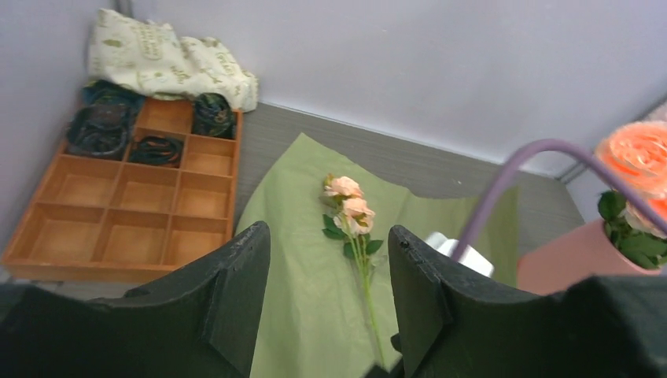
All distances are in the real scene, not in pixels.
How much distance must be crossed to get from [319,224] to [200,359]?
0.555m

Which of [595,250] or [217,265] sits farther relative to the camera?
[595,250]

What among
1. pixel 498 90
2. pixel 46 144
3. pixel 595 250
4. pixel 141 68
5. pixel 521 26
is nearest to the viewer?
pixel 595 250

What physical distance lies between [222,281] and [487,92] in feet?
2.786

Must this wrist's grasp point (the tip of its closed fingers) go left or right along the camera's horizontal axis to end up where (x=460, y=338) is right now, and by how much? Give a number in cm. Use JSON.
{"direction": "right", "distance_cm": 2.7}

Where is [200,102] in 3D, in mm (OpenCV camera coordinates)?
(-235, -156, 598)

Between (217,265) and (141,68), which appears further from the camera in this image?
(141,68)

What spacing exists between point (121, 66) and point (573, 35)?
86.6cm

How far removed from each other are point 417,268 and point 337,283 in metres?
0.489

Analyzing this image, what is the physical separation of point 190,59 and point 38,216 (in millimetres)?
365

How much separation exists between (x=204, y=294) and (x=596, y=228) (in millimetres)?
519

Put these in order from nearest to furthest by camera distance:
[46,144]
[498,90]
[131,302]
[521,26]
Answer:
[131,302] < [46,144] < [521,26] < [498,90]

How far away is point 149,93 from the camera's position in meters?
0.588

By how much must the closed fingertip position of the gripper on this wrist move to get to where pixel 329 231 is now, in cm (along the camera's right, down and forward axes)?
(-0.4, 5.5, 47.3)

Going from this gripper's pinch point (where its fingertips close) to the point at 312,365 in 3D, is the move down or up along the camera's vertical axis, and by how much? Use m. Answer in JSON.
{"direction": "down", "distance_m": 0.227}

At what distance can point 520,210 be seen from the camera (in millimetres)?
851

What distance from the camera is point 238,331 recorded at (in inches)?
4.01

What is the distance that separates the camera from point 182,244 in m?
0.520

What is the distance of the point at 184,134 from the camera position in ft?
1.937

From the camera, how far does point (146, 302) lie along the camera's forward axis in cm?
6.2

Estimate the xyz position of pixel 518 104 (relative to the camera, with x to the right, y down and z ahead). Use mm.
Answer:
(453, -212, 823)

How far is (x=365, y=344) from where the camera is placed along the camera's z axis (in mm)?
521

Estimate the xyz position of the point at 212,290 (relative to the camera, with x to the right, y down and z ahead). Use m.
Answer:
(-0.029, 0.024, 0.081)

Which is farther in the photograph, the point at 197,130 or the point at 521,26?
the point at 521,26

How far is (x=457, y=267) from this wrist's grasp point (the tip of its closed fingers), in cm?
6.6

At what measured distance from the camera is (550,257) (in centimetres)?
48.8

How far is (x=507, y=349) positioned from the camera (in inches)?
2.08
